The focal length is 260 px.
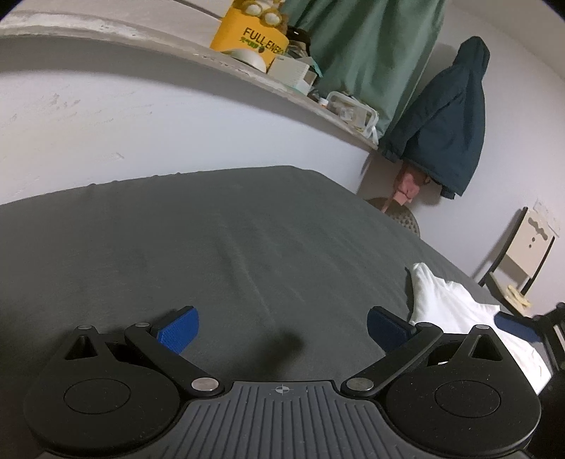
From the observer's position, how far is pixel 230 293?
185 millimetres

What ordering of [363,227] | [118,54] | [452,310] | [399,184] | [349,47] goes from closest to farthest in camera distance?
[118,54], [452,310], [363,227], [349,47], [399,184]

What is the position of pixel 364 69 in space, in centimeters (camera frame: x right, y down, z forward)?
(41.6, -88.2, 106.3)

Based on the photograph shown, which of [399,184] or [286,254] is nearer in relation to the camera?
[286,254]

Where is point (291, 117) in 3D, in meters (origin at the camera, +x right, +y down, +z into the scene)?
(0.022, -0.247, 0.469)

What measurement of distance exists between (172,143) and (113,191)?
3.90 inches

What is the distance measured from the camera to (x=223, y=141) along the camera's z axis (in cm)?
35.4

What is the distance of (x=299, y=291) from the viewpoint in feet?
0.740

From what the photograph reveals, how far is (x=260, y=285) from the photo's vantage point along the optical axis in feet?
0.680

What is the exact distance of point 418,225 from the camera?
161.1 cm

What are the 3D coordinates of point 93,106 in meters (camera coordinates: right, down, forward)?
(-0.160, -0.121, 0.163)

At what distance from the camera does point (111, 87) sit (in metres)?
0.167

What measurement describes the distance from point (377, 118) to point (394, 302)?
1.126m

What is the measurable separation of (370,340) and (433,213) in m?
1.646

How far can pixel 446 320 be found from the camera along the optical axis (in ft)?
0.964

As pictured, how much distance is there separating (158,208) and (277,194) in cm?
20.5

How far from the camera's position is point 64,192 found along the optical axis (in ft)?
0.569

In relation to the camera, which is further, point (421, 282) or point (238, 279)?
point (421, 282)

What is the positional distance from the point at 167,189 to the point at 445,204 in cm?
172.1

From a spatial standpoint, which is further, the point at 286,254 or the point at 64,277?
the point at 286,254

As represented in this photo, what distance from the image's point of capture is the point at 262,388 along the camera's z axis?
61 mm

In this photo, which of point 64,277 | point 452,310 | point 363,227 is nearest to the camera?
point 64,277

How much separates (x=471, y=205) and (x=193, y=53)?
5.882 ft
